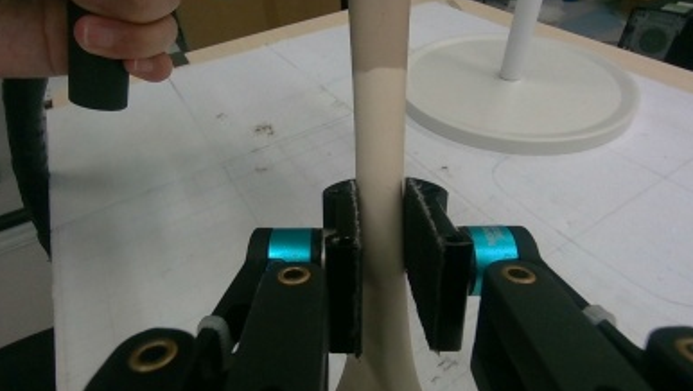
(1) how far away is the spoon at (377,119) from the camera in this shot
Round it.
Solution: Approximately 9 cm.
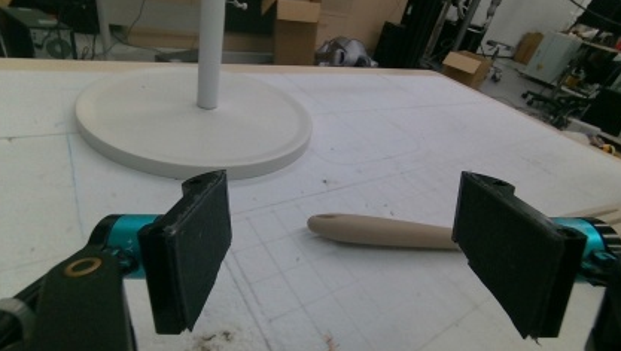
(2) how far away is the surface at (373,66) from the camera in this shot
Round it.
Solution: Approximately 262 cm.
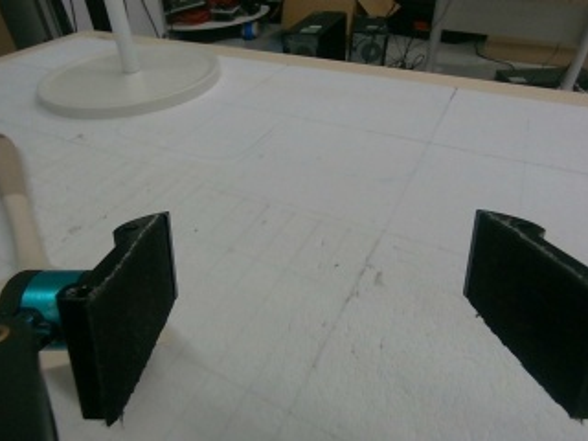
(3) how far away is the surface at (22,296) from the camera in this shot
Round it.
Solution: Approximately 7 cm.
